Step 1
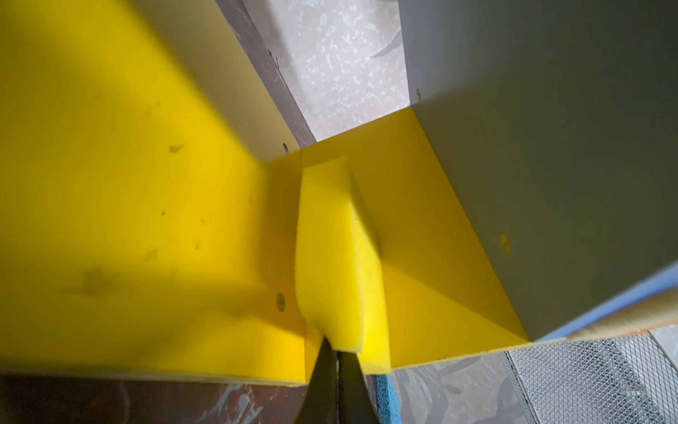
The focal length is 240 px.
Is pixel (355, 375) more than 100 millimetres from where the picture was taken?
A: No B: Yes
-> A
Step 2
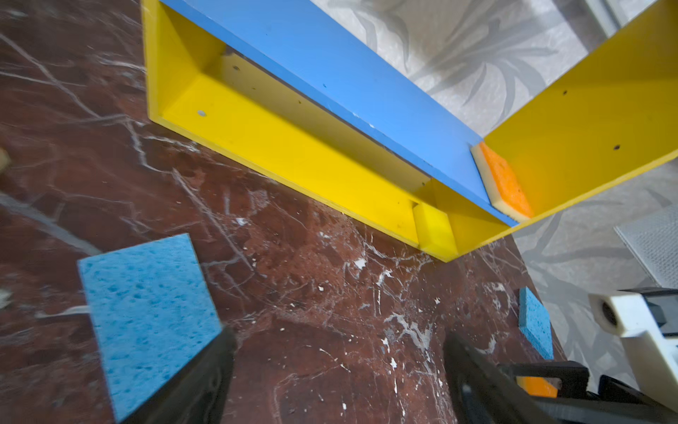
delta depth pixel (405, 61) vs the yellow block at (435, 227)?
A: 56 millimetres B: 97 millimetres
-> B
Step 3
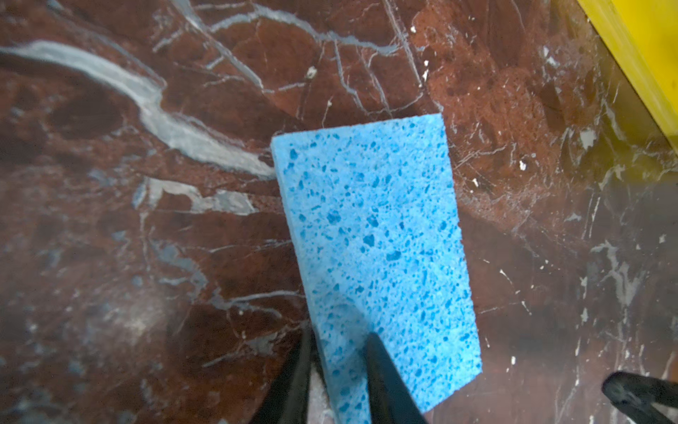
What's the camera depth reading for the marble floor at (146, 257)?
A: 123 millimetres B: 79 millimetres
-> B
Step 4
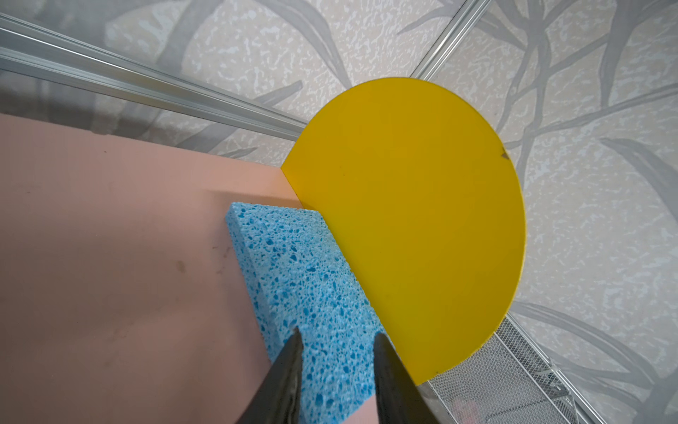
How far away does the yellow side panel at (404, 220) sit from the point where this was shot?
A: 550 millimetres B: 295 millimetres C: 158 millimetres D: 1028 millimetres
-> C
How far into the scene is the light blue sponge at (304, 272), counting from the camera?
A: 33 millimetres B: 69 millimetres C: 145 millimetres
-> C
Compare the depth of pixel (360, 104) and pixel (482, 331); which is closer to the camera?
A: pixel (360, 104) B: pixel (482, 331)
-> B
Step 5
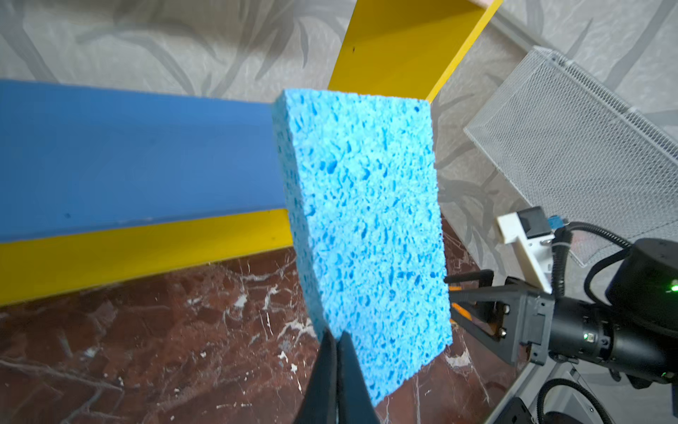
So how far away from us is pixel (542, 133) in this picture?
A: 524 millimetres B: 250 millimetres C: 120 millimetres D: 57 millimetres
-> A
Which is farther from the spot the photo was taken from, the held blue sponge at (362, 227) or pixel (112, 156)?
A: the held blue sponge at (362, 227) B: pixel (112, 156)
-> B
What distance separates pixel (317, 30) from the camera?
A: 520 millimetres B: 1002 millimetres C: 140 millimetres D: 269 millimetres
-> A
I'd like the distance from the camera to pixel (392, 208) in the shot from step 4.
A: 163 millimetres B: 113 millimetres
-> A
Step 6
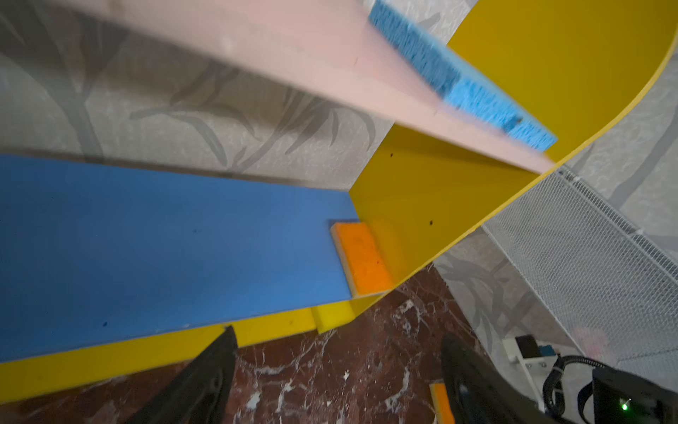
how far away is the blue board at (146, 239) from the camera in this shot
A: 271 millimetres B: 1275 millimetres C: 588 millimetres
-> A
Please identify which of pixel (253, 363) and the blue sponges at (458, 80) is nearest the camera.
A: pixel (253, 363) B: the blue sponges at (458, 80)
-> B
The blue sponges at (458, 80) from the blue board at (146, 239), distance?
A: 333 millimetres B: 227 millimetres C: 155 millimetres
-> A
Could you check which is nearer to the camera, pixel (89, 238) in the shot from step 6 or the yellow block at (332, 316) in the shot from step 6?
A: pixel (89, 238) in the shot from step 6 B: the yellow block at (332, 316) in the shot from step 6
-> A
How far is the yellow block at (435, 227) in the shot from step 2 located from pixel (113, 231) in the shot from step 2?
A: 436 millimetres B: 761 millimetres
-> A
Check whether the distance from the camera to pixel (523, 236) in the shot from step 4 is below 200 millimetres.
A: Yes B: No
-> A
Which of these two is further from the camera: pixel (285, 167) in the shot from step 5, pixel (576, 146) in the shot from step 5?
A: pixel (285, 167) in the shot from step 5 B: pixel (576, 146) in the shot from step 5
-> B
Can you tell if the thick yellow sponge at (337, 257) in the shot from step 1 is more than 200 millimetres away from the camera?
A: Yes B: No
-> B
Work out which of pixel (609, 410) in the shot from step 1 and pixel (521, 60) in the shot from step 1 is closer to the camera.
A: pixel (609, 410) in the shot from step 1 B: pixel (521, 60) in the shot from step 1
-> B
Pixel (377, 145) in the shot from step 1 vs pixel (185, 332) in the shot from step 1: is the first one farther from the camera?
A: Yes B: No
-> A
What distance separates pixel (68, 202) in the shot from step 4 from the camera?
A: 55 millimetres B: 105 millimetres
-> B
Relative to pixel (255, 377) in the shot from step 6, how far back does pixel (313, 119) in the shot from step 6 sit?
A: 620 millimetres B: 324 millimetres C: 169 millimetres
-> C
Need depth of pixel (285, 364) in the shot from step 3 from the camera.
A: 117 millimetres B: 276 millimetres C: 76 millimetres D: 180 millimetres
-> C
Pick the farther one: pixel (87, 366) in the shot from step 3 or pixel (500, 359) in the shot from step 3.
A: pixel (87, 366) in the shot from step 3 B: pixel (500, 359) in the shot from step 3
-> B
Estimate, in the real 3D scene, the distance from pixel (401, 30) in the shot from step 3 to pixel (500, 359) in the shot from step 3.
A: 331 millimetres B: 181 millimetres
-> B
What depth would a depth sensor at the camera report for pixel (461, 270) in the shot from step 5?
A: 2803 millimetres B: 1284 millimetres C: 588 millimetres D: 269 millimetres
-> C
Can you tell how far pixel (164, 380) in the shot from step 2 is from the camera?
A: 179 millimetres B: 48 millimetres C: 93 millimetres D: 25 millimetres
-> A
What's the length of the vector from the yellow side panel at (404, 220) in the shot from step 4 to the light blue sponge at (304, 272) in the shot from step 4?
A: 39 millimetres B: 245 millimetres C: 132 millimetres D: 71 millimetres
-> D
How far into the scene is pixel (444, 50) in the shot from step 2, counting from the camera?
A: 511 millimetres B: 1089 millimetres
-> A
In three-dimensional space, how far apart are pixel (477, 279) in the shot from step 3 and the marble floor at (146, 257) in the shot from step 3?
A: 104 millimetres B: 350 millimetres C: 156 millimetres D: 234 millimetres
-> C
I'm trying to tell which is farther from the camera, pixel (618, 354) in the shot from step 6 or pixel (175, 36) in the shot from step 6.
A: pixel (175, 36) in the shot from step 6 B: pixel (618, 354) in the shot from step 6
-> B
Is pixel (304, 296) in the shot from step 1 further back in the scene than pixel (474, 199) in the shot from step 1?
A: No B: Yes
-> A
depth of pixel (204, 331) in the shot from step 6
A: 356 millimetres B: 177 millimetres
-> A
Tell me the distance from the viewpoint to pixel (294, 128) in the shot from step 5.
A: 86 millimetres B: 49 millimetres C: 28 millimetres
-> A
